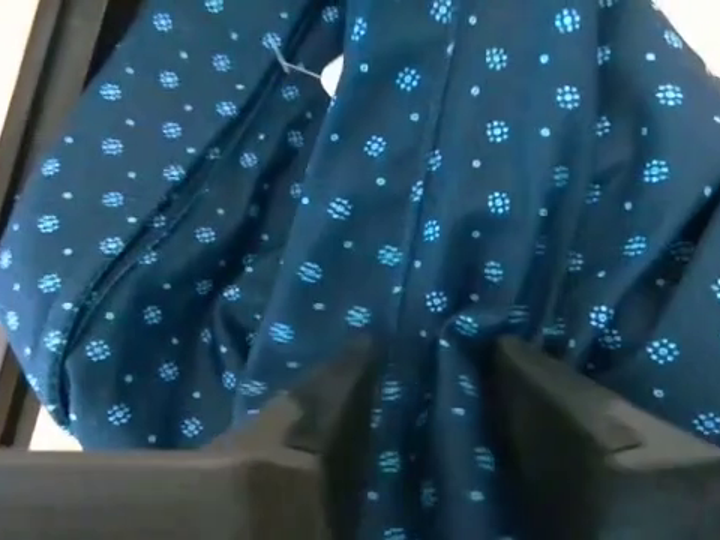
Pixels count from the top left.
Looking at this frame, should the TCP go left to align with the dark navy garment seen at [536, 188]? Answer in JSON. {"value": false}
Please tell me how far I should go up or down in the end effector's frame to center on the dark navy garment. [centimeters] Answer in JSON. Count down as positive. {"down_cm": -3.7}
